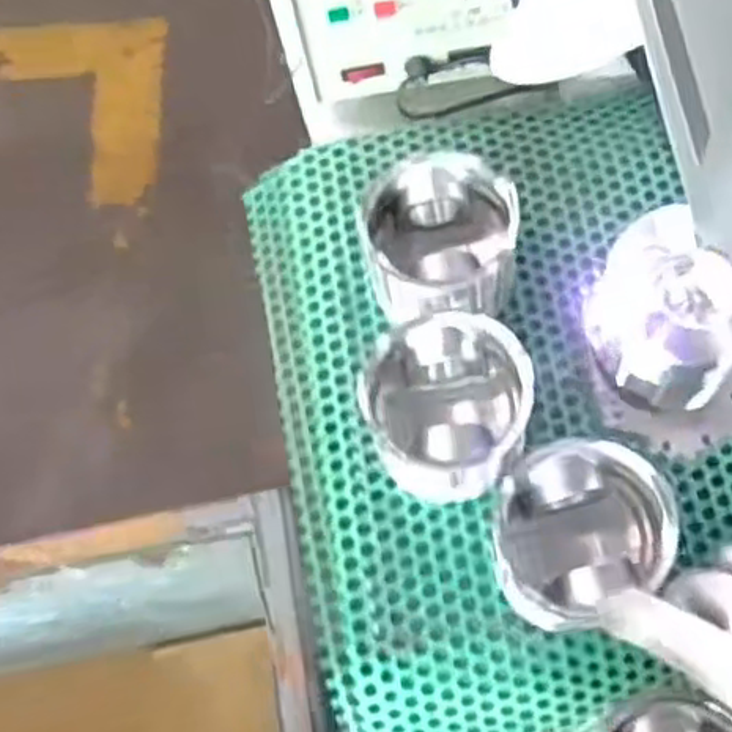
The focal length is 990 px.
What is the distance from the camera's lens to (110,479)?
1509 mm

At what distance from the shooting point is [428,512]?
0.598 meters

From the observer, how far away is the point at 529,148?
67.2 cm

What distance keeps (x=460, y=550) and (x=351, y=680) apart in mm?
94

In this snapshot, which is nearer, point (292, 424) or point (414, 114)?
point (292, 424)

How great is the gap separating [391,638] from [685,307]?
249 mm

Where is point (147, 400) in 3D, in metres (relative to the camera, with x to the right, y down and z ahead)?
(-0.321, 0.049, 1.509)

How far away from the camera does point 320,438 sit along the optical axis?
62.3 cm

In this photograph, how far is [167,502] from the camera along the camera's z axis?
1507 millimetres

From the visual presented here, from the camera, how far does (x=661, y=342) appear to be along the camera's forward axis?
1.774 feet

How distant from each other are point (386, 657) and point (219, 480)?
96.9 cm

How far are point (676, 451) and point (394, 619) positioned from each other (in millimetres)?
196

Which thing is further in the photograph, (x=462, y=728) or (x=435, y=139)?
(x=435, y=139)

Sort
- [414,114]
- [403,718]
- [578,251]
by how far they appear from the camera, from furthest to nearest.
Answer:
[414,114] → [578,251] → [403,718]

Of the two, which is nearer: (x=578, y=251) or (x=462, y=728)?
(x=462, y=728)

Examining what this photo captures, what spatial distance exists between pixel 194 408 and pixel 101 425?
141 millimetres

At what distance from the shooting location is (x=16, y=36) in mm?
1778

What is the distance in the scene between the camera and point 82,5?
2.342 metres

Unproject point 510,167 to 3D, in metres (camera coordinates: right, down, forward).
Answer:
(0.100, -0.137, 0.669)

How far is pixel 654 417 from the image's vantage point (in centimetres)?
61.8

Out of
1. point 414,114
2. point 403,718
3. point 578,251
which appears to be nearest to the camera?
point 403,718

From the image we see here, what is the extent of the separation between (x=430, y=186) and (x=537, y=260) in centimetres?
9.4

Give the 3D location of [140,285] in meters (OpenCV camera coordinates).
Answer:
(-0.331, -0.121, 1.499)
